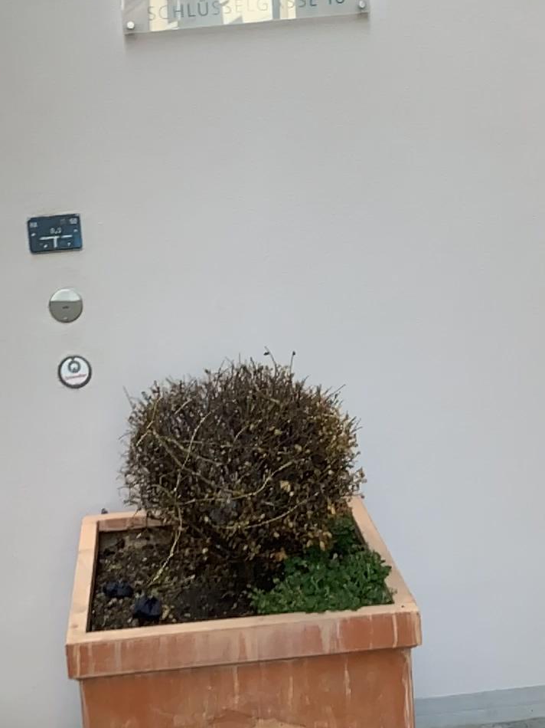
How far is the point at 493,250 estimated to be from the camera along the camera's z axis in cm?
259

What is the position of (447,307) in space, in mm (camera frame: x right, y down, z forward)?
(364, -119, 2600)

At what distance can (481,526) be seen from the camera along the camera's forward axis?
269 cm

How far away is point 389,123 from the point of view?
8.27ft

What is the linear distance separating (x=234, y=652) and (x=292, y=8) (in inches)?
49.9

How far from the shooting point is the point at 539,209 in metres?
2.58

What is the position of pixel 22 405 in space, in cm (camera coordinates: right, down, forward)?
(-52, 9, 254)

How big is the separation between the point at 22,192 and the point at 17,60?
27 cm

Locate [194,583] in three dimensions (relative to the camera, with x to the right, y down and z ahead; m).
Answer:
(-0.13, 0.37, 2.14)

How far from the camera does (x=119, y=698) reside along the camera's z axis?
1.99 m

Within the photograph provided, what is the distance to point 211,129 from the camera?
2.48 meters

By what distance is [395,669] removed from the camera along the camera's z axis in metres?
2.05

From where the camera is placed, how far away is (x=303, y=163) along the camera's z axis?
252 cm

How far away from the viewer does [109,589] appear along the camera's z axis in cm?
225
